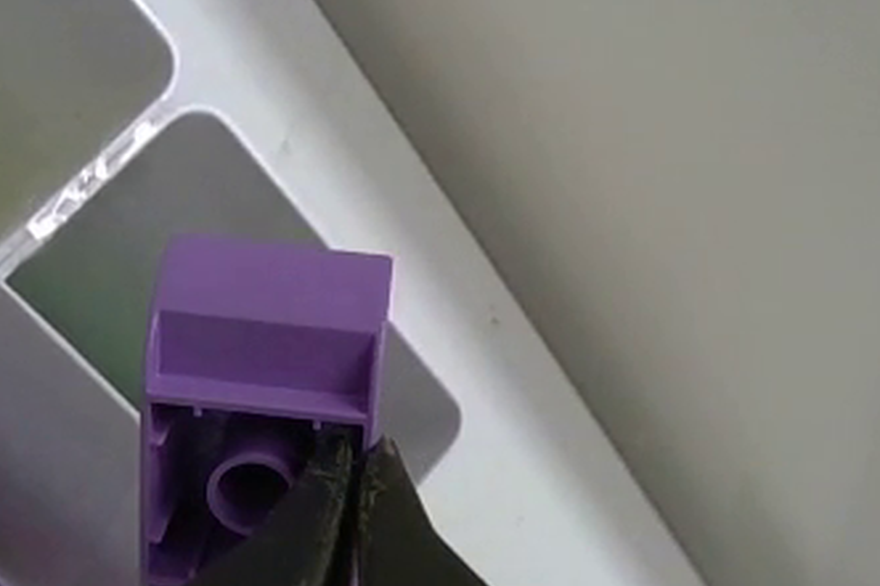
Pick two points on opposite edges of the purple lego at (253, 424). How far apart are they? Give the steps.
Real span ≈ 3.3 cm
Edges: (143, 415), (378, 436)
Span in pixels = √((378 − 143)² + (436 − 415)²) = 236 px
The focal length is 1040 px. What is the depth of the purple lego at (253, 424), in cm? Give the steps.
Depth = focal length × real span ÷ span in pixels = 1040 × 3.3 ÷ 236 = 14.5 cm
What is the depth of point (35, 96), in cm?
20.8
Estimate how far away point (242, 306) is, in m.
0.14
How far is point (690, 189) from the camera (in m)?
0.43
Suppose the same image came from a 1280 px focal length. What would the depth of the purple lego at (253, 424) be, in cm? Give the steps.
Depth = focal length × real span ÷ span in pixels = 1280 × 3.3 ÷ 236 = 17.9 cm
